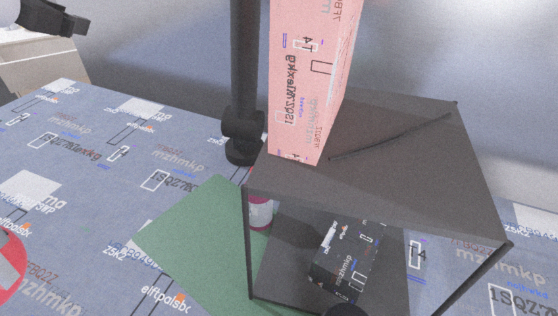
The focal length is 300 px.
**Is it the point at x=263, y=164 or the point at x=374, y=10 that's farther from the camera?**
The point at x=374, y=10

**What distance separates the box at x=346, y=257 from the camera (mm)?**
496 millimetres

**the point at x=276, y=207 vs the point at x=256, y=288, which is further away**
The point at x=276, y=207

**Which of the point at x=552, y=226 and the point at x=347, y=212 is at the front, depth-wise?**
The point at x=347, y=212

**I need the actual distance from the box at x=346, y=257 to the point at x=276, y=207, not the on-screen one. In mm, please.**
218 millimetres

